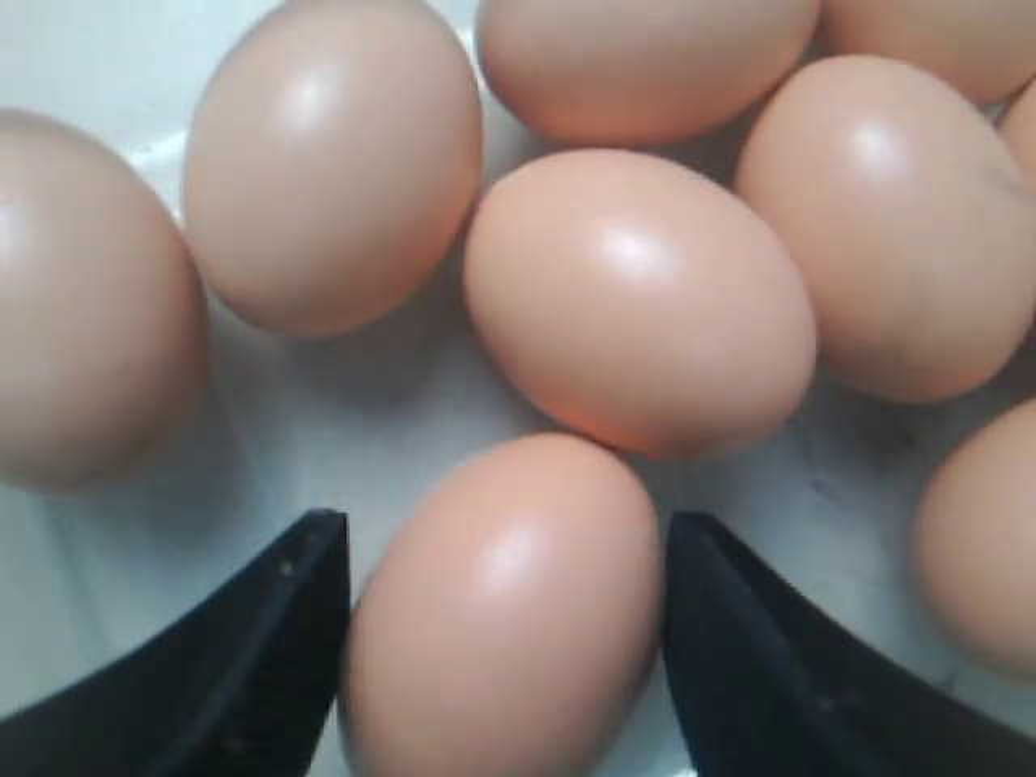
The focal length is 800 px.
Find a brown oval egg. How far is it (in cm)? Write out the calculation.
Position in the image: (332, 170)
Edge pixels: (186, 165), (479, 173)
Size in the image = sqrt((479 - 186)^2 + (173 - 165)^2) = 293 px
Real size: about 4.1 cm
Depth = focal length * real size / size in the image = 800 * 4.1 / 293 = 11.2 cm
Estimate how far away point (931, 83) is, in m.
0.118
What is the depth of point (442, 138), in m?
0.111
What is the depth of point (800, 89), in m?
0.123
